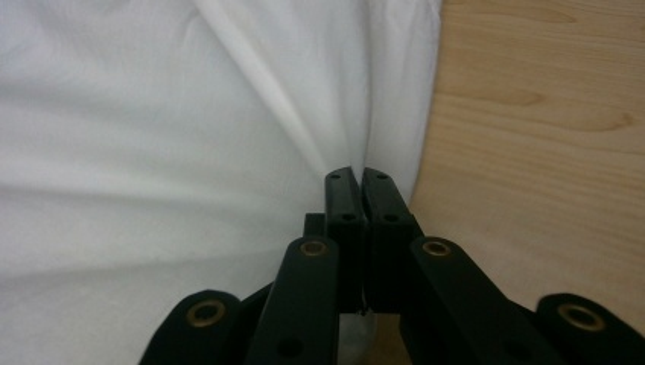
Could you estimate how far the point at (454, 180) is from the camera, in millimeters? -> 121 mm.
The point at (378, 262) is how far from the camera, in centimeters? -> 7.5 cm.
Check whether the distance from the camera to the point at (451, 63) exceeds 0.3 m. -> No.
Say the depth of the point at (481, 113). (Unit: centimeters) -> 13.6 cm.
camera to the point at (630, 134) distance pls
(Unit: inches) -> 5.1 in.
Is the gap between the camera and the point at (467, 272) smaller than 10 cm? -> Yes.
